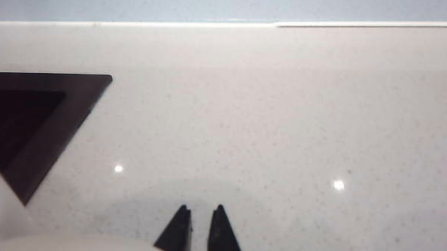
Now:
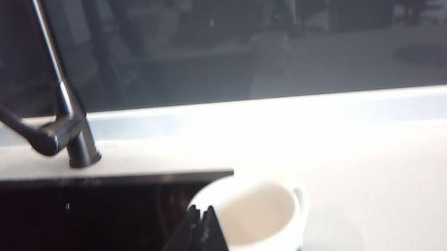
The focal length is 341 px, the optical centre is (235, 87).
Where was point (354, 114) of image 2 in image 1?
[322, 2]
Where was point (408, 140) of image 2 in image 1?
[399, 48]
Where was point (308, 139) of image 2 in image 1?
[246, 36]
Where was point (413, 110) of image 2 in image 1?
[414, 1]
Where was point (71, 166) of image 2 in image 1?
out of view
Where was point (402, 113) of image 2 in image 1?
[395, 5]
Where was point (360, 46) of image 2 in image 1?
out of view
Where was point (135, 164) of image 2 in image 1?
out of view
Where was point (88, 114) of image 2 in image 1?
out of view
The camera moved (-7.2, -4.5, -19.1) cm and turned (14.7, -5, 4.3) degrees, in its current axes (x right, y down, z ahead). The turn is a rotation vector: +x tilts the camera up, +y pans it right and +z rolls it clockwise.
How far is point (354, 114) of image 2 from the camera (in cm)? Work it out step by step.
Same point in image 1: (322, 2)
Lens distortion: small
Without the rotation = (322, 2) rotated by (-14.7, 5, -4.3) degrees = (348, 83)
Disparity in y = 83 − 114 = -31 px
Pixels from centre = 83 − 87 = -4 px
Depth = (focal length × move down − pixels from centre × move ahead) / disparity = (341 × (-4.5) − (-4) × (-19.1)) / (-31) = (-1534.5 − 76.4) / (-31) = -1610.9 / (-31) = 52.0 cm
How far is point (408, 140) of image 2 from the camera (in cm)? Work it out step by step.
Same point in image 1: (399, 48)
Lens distortion: small
Without the rotation = (399, 48) rotated by (-14.7, 5, -4.3) degrees = (437, 122)
Disparity in x = 437 − 408 = 29 px
Pixels from centre = 437 − 235 = 202 px
Depth = (focal length × move right − pixels from centre × move ahead) / disparity = (341 × (-7.2) − 202 × (-19.1)) / 29 = (-2455.2 − (-3858.2)) / 29 = 1403 / 29 = 48.4 cm
